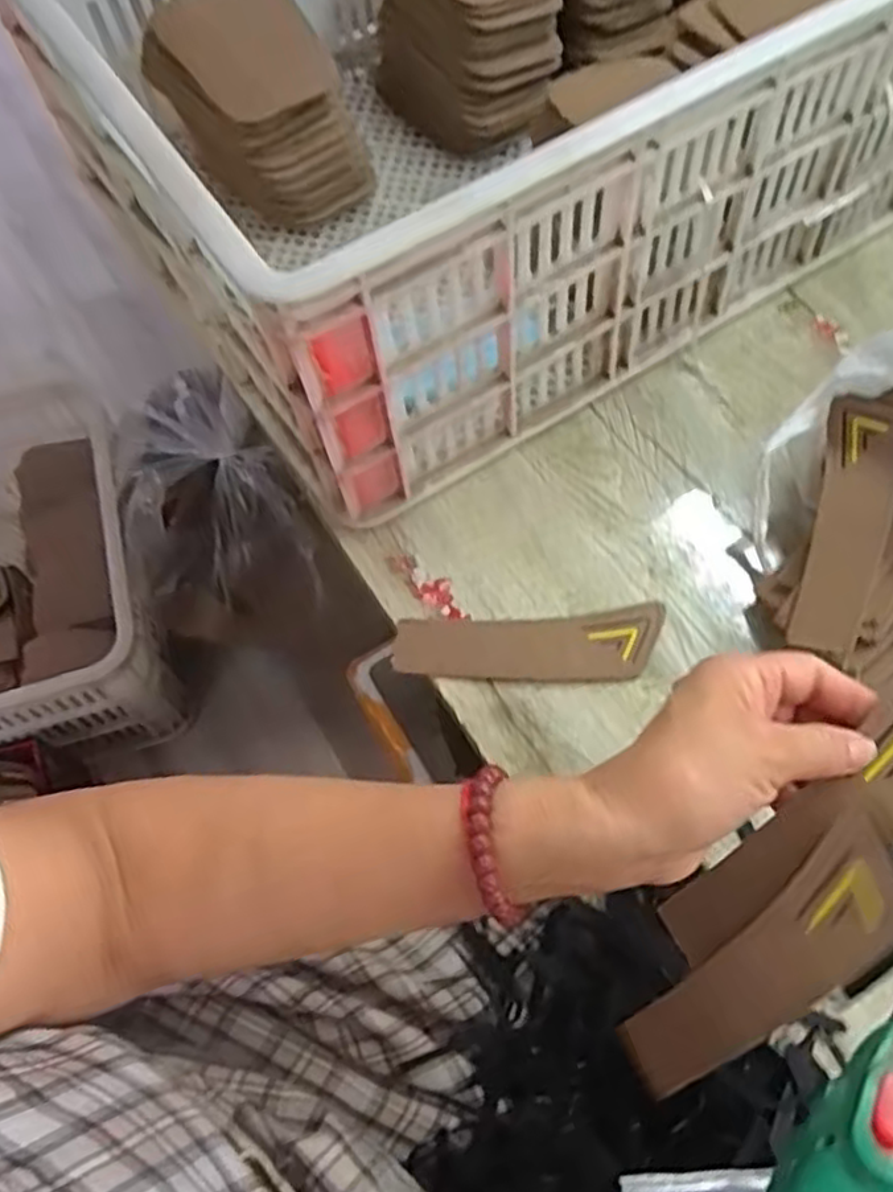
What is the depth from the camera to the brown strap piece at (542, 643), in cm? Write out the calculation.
Edges: (389, 660), (657, 641)
Real size across the line of sight ≈ 15.4 cm
Size in the image = √((657 - 389)² + (660 - 641)²) = 269 px
Focal length ≈ 850 px
Distance from the camera = focal length × real size / size in the image = 850 × 15.4 / 269 = 48.7 cm
